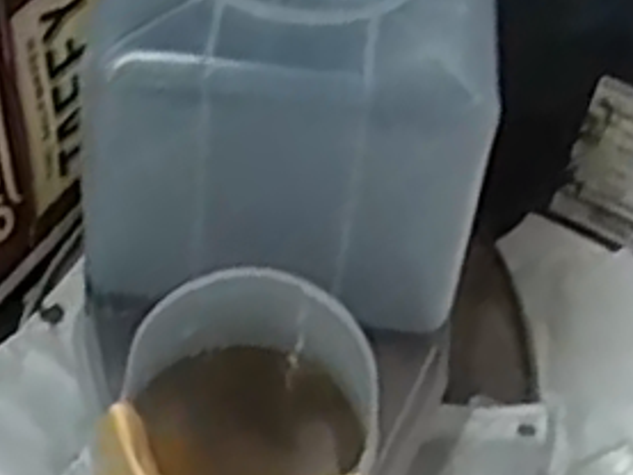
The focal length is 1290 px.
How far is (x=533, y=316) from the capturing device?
1.846ft

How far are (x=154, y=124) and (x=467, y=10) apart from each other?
0.371ft

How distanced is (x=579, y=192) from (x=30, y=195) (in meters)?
0.245

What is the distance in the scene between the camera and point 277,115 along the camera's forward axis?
1.338 feet

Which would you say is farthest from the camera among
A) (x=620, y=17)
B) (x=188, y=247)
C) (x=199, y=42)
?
(x=620, y=17)

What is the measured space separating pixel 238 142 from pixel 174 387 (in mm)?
95

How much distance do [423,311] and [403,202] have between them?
5.3 cm

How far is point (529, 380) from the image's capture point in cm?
53.2

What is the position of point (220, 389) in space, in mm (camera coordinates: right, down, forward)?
(-35, 55, 466)

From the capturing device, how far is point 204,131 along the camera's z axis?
1.358 ft

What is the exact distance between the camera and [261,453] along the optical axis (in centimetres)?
44.8

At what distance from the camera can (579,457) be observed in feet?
1.716

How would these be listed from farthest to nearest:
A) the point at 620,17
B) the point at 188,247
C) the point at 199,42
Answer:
1. the point at 620,17
2. the point at 188,247
3. the point at 199,42

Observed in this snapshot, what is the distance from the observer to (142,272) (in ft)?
1.511

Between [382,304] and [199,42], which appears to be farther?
[382,304]

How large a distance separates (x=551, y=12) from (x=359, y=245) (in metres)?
0.168

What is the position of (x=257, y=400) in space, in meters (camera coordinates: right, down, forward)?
(-0.021, 0.059, 0.465)

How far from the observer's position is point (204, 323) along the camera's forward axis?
453 mm

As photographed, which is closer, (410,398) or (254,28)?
(254,28)

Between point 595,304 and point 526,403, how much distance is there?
0.251ft

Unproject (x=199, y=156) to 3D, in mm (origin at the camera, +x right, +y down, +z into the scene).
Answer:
(-38, -26, 421)

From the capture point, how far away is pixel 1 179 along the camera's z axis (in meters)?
0.534
